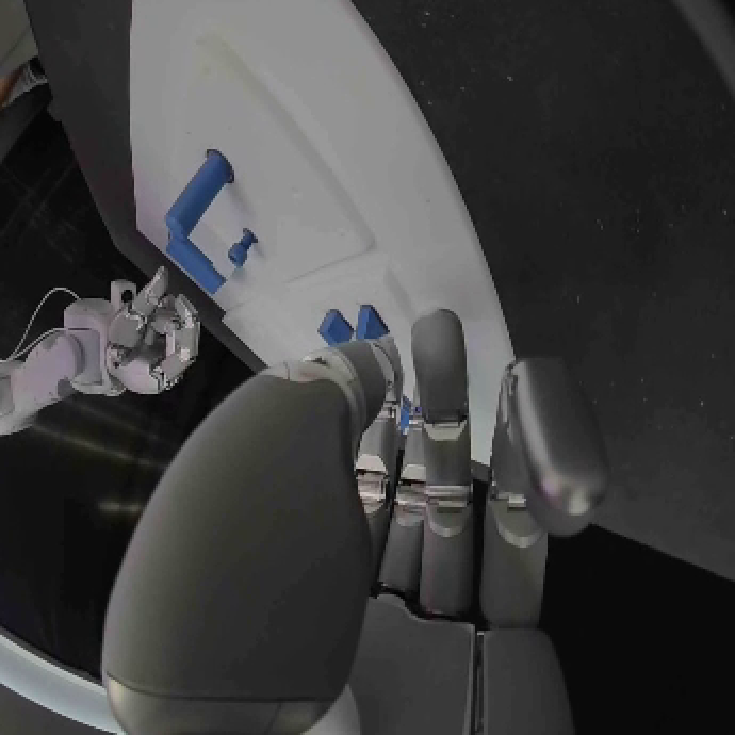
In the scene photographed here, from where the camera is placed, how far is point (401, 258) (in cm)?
15.3

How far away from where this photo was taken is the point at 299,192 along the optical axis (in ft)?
0.462

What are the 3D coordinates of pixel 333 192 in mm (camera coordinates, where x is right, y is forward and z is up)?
(-15, 135, 69)

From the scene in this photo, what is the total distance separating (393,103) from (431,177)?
0.092 ft

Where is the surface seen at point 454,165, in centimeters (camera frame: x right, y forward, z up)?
(3.6, 10.8, 6.6)

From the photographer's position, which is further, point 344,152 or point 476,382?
point 476,382

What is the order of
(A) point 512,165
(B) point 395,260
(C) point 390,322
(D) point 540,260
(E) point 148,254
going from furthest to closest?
(E) point 148,254 > (C) point 390,322 > (B) point 395,260 > (D) point 540,260 > (A) point 512,165

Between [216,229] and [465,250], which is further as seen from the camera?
[216,229]

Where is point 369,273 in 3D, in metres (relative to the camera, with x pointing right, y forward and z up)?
(0.002, 0.171, 0.044)

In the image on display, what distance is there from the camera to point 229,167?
0.141m

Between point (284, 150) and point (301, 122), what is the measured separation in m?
0.014

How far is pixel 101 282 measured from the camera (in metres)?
0.737

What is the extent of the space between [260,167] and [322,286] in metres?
0.085

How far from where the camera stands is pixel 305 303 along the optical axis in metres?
0.237

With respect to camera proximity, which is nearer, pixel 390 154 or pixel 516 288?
pixel 390 154

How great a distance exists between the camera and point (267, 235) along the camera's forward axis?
0.599 feet

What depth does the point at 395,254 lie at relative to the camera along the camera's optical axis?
0.153m

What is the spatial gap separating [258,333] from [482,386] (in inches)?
10.80

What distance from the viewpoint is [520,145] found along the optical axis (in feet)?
0.291

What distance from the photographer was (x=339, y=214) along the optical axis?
14.1 centimetres

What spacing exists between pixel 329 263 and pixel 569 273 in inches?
5.09

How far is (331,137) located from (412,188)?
0.128 feet

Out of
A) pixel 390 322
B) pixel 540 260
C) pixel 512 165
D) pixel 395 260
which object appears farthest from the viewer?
pixel 390 322
